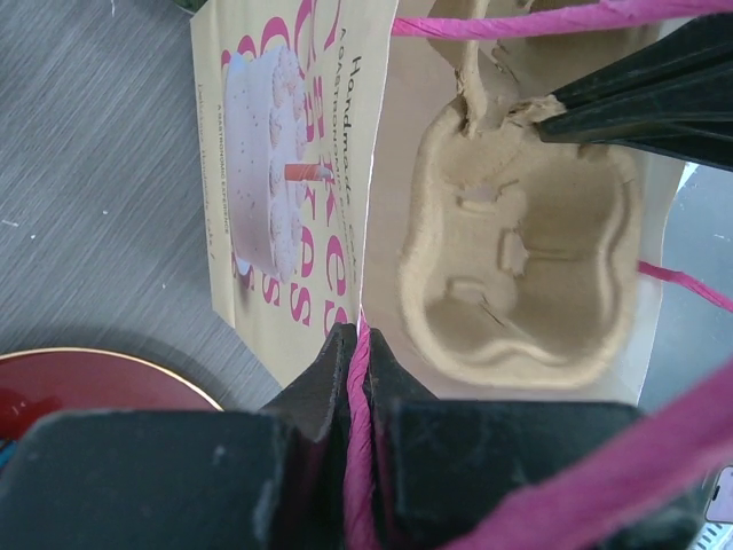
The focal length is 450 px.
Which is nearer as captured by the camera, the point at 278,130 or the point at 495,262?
the point at 278,130

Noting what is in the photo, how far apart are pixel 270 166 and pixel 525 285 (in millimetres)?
127

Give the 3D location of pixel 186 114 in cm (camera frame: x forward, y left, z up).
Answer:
(35.7, 14.5, 13.0)

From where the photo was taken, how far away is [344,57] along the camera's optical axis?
124mm

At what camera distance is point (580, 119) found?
0.489 feet

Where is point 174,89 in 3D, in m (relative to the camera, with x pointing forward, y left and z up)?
(0.351, 0.152, 0.148)

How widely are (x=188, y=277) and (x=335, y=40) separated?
0.961 ft

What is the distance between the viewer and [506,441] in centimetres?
3.3

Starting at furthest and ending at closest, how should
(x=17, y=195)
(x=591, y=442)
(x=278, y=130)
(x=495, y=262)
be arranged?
1. (x=17, y=195)
2. (x=495, y=262)
3. (x=278, y=130)
4. (x=591, y=442)

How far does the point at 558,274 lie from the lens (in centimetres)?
19.9

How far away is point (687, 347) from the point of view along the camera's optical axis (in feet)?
1.646

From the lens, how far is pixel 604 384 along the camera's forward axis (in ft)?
0.600

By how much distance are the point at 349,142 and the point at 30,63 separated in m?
0.341

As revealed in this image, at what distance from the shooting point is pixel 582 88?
0.147m

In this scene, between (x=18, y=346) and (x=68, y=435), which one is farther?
(x=18, y=346)

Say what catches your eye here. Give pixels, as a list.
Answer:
- pink handle (504, 23)

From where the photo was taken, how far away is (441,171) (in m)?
0.163

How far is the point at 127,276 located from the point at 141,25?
19.5 cm
